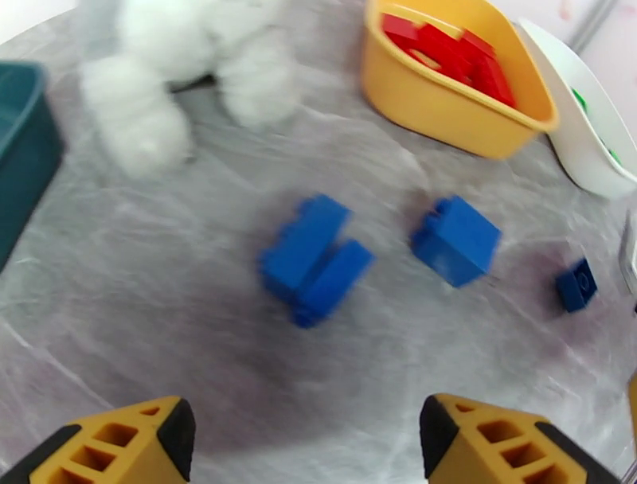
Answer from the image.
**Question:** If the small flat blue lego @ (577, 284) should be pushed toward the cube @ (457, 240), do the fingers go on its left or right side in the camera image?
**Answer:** Right.

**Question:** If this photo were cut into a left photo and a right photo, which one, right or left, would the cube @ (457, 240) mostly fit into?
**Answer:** Right.

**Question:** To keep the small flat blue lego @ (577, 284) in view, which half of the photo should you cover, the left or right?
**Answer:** Left.

